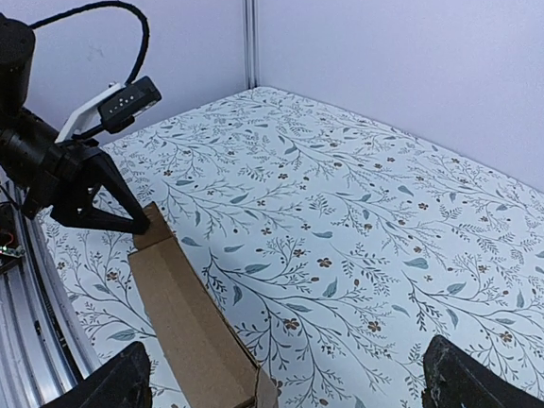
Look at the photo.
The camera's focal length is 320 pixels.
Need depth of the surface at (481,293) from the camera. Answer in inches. Roughly 13.0 inches.
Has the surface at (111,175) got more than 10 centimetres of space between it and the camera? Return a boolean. True
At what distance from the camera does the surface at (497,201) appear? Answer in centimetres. Roughly 46.8 centimetres.
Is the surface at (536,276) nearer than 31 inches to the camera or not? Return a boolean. True
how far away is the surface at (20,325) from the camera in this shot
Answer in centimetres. Roughly 30.1 centimetres.
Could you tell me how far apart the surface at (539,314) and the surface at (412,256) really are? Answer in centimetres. Roughly 19.6 centimetres.
